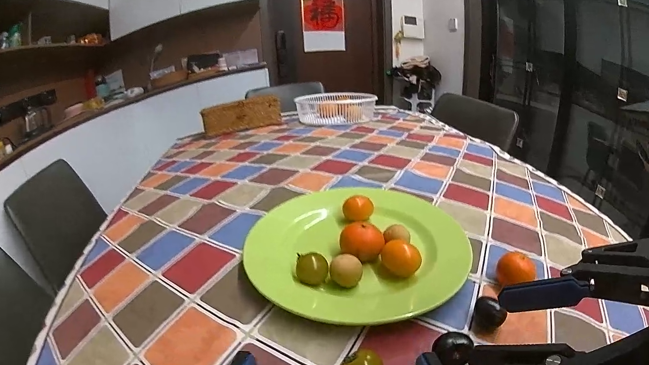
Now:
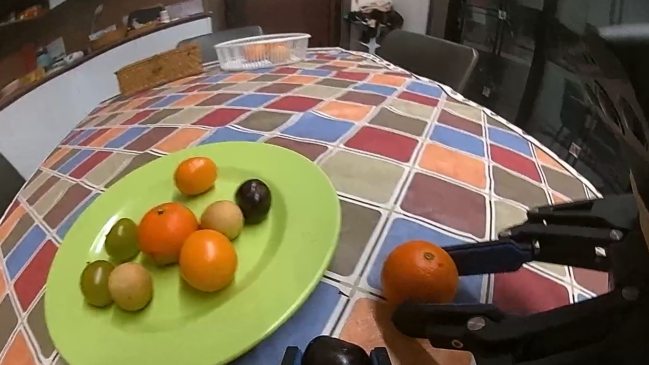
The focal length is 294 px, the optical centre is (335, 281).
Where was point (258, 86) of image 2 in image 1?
[349, 143]
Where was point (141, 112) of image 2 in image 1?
[242, 152]
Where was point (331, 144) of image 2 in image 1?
[435, 196]
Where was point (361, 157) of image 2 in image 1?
[457, 206]
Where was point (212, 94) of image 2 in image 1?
[310, 145]
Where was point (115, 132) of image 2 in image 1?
[224, 166]
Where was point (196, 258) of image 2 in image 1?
[399, 253]
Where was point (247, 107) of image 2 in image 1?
[352, 161]
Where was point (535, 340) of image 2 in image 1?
moved
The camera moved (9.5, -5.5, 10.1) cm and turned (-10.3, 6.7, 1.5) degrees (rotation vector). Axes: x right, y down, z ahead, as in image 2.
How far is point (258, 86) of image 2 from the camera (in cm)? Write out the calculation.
In image 1: (349, 143)
Lens distortion: too large to triangulate
Depth by eye ~ 43.2 cm
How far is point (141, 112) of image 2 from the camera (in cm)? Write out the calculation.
In image 1: (242, 152)
Lens distortion: too large to triangulate
Depth by eye ~ 41.1 cm
